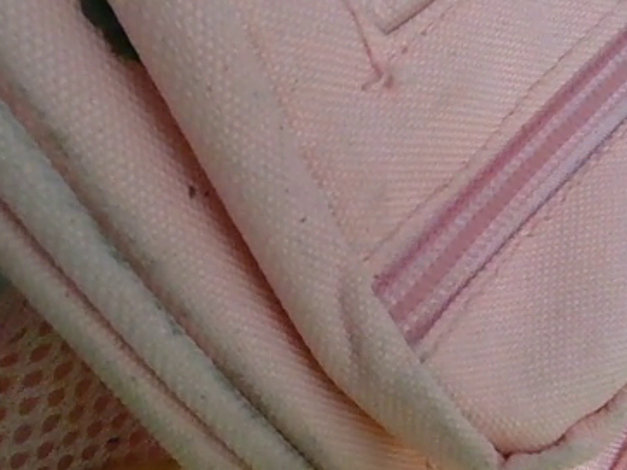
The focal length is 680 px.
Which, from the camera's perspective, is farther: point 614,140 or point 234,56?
point 614,140

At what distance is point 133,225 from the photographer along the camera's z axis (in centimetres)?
6.0

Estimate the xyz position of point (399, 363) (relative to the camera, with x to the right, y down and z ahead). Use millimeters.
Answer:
(9, 13, 71)

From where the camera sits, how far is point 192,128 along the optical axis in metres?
0.061

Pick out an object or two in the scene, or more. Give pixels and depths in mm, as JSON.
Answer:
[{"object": "student bag", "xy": [577, 277], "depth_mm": 90}]

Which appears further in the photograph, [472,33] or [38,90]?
[472,33]

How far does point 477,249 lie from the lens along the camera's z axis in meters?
0.083

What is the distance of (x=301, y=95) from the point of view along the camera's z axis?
0.226 ft

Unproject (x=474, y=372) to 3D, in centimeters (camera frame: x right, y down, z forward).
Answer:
(1.9, 1.6, 8.0)

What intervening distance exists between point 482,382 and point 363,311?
0.069ft

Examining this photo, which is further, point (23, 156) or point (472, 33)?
point (472, 33)

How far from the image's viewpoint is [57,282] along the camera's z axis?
0.061 m

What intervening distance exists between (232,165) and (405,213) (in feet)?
0.079

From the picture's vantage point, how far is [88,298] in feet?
0.202

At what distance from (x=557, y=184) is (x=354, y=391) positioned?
0.040 m

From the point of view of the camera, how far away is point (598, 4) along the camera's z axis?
94 mm

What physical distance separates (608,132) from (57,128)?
74 mm

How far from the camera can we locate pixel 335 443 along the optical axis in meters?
0.073
